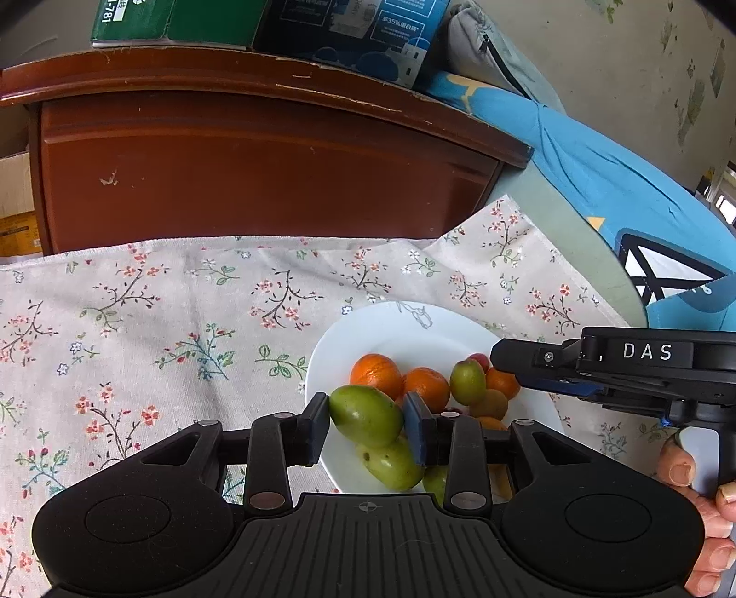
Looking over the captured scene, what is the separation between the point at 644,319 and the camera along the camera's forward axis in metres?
0.24

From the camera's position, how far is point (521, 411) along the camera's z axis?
0.25 meters

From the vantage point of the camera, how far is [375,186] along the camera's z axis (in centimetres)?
30.0

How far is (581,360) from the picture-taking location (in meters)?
0.12

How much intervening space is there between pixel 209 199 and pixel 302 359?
145 millimetres

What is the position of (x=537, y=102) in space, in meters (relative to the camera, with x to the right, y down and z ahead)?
(0.207, -0.263, 0.322)

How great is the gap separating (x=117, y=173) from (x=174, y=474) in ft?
0.75

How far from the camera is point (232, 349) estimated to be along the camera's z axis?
21.1 cm

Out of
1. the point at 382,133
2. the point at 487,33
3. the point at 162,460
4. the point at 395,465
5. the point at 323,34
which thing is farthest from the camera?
the point at 323,34

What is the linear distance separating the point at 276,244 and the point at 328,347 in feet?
0.39

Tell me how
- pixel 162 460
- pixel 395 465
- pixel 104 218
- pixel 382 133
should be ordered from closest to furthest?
1. pixel 162 460
2. pixel 395 465
3. pixel 104 218
4. pixel 382 133

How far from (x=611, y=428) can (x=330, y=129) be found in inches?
14.29

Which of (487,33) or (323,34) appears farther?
(323,34)

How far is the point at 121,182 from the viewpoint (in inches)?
7.42

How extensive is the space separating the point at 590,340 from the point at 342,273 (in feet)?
0.75

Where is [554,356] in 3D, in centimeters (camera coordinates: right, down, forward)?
(8.9, 1.8, 14.7)

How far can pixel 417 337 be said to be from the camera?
0.27m

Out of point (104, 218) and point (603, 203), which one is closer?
point (104, 218)

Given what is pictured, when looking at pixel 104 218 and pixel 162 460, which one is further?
pixel 104 218

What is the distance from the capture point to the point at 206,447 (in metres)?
0.08

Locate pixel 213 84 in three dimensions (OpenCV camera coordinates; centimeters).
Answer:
(-9.8, -14.7, 16.3)

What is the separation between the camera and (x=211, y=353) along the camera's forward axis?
20.2 cm

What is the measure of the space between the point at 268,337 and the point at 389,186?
180 millimetres
